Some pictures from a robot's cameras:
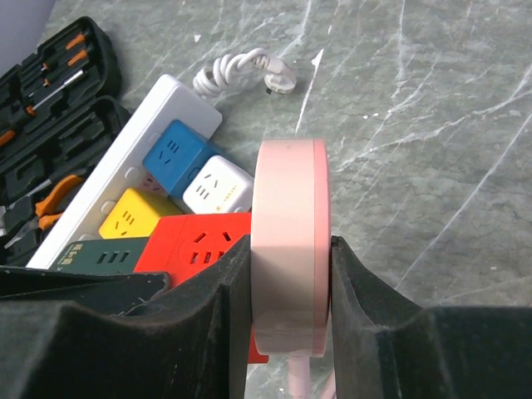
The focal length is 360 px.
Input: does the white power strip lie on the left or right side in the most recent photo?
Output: Left.
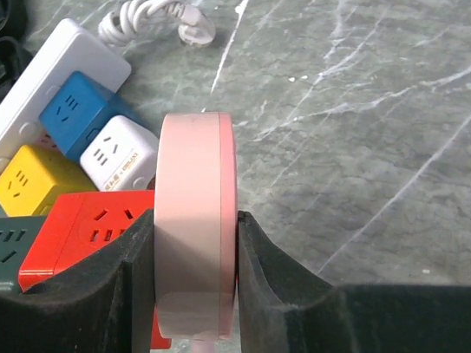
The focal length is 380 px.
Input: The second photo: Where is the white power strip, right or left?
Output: Left.
